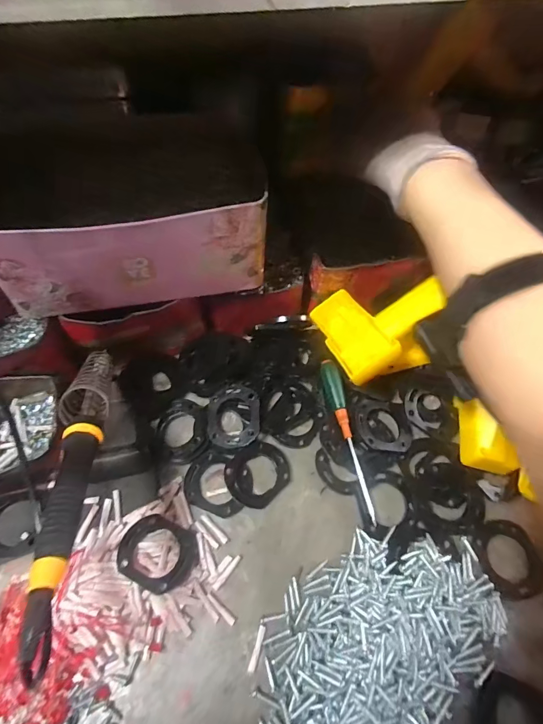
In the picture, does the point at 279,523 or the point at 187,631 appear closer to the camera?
the point at 187,631

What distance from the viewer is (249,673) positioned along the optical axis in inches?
11.04

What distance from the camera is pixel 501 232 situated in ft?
0.78

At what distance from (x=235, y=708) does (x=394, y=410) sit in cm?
27.0

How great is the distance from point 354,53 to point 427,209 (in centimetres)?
29.9

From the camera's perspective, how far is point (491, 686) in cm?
27.8

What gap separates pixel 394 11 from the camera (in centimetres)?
41.5

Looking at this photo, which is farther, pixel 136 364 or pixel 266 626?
pixel 136 364

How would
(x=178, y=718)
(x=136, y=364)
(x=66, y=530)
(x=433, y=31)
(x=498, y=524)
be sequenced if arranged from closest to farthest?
(x=66, y=530) → (x=178, y=718) → (x=498, y=524) → (x=136, y=364) → (x=433, y=31)

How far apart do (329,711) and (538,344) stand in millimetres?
274

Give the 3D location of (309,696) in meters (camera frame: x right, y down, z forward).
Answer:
(0.026, 0.232, 0.272)

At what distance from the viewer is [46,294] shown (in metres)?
0.31

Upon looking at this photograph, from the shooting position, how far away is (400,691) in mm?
271

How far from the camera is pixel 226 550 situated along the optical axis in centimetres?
32.2

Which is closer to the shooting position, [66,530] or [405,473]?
[66,530]

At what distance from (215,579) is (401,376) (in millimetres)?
251

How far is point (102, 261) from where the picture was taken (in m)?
0.29

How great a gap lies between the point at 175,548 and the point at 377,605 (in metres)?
0.16

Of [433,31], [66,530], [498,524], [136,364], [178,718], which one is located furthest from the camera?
[433,31]

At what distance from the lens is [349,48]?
429 mm

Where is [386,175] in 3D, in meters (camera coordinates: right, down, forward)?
(0.081, -0.131, 0.277)

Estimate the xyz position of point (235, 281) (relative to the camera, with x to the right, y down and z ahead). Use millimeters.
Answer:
(-32, -71, 344)
